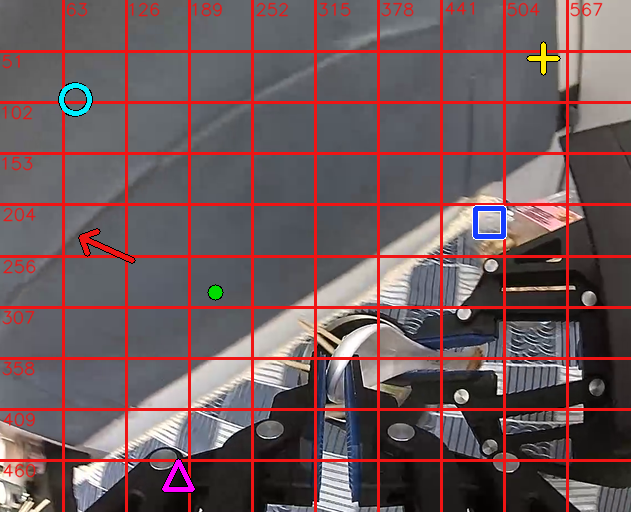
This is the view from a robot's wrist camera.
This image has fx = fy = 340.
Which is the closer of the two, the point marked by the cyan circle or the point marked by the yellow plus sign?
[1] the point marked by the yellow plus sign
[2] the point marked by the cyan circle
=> [2] the point marked by the cyan circle
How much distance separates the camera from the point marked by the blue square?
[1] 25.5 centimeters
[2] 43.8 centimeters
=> [2] 43.8 centimeters
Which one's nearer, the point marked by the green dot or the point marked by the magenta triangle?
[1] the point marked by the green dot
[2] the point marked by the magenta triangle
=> [2] the point marked by the magenta triangle
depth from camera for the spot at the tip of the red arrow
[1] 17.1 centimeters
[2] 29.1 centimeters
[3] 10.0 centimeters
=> [2] 29.1 centimeters
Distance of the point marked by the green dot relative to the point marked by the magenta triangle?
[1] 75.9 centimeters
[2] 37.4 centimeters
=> [2] 37.4 centimeters
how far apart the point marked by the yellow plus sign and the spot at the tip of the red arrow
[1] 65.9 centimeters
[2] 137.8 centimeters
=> [1] 65.9 centimeters
